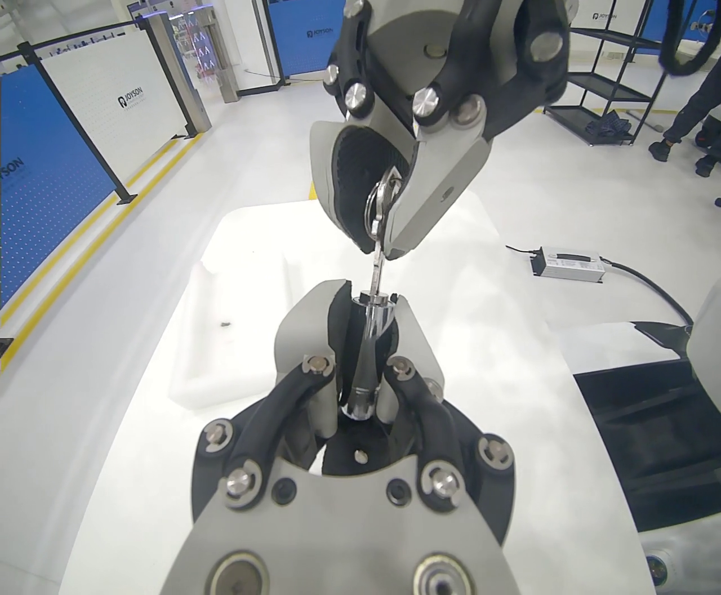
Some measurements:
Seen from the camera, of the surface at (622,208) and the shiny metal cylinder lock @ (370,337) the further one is the surface at (622,208).
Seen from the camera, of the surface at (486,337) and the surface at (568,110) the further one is the surface at (568,110).
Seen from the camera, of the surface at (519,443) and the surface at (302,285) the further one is the surface at (302,285).
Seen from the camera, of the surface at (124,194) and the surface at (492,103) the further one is the surface at (124,194).
